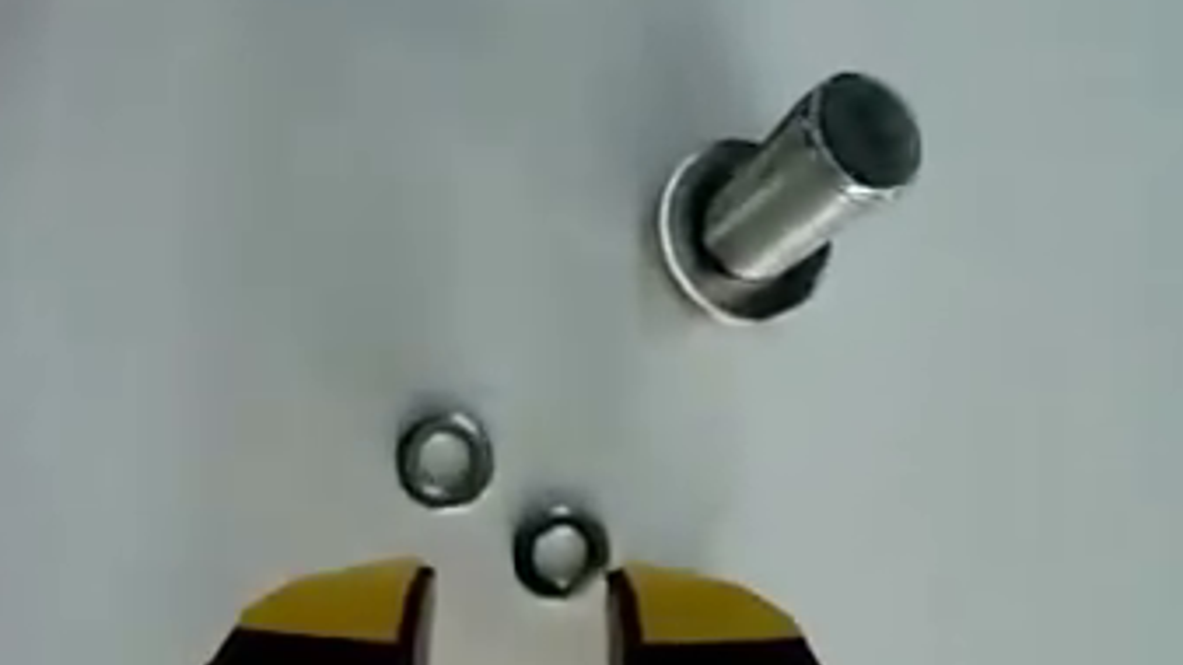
Edge to edge, the small washer at (x=446, y=460) spans 0.019 metres.
